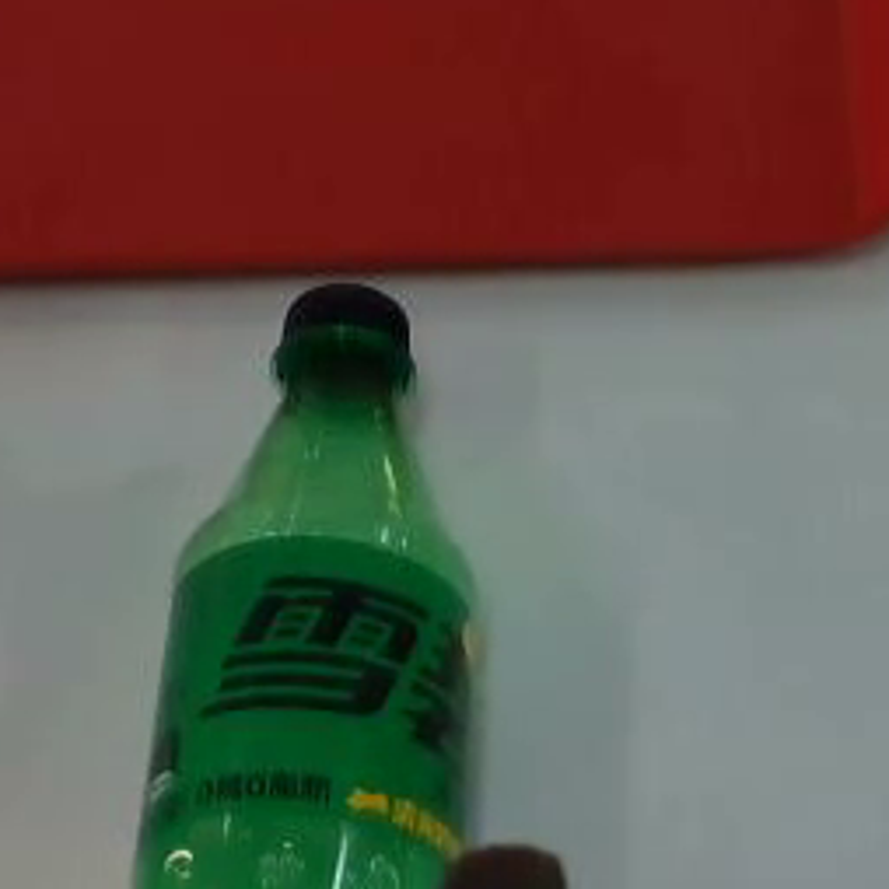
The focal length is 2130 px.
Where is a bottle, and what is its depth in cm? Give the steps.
Position in the image: (306, 775)
Edges: (157, 727), (460, 757)
Apparent size = √((460 - 157)² + (757 - 727)²) = 304 px
True size ≈ 5.6 cm
Distance = focal length × true size / apparent size = 2130 × 5.6 / 304 = 39.2 cm
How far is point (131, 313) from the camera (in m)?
0.533
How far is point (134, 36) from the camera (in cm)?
59.8
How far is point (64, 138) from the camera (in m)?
0.571
